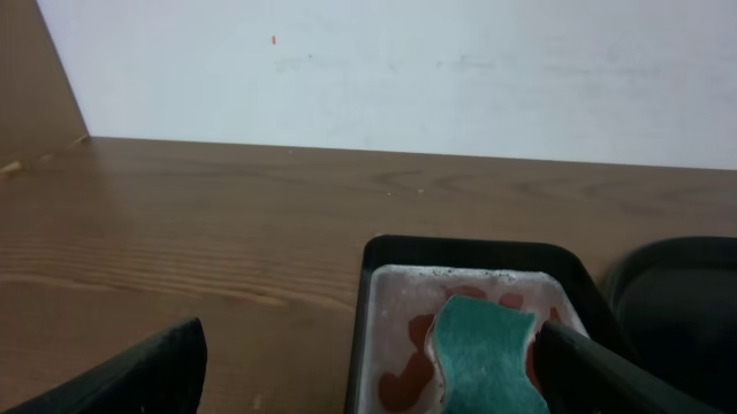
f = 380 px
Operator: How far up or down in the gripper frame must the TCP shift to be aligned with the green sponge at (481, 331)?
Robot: Down: 119 mm.
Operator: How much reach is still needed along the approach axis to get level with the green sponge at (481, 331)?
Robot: 124 mm.
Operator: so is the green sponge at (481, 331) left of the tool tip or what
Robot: No.
